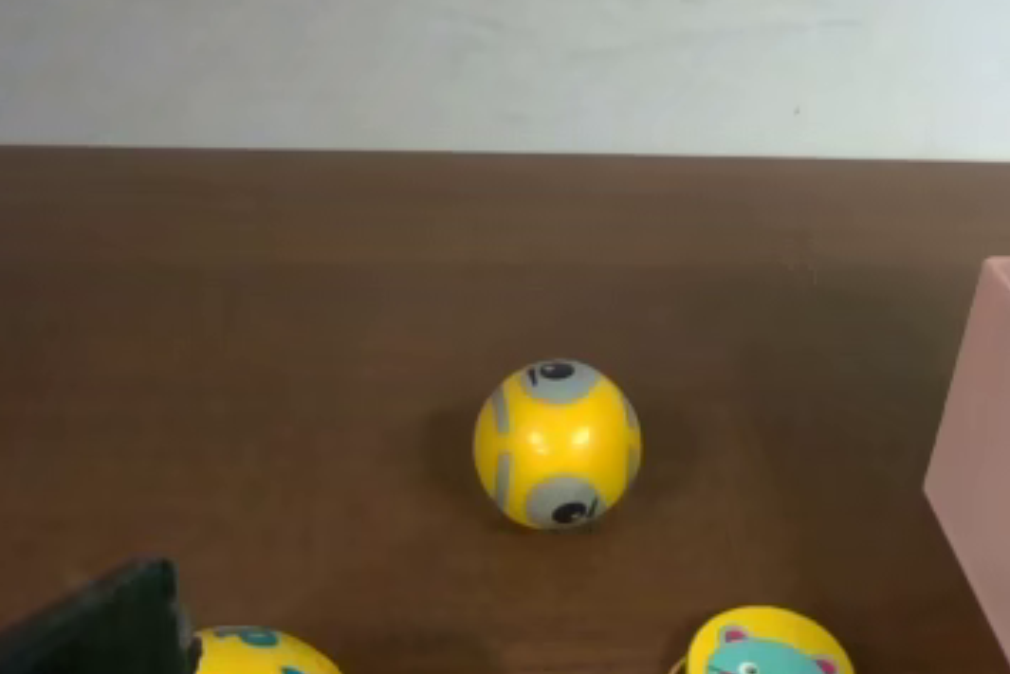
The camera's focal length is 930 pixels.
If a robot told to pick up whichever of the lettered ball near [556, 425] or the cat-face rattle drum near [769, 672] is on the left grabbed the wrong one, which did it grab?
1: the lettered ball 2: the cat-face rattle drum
2: the cat-face rattle drum
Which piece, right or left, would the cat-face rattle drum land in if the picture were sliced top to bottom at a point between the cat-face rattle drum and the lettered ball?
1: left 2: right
2: right
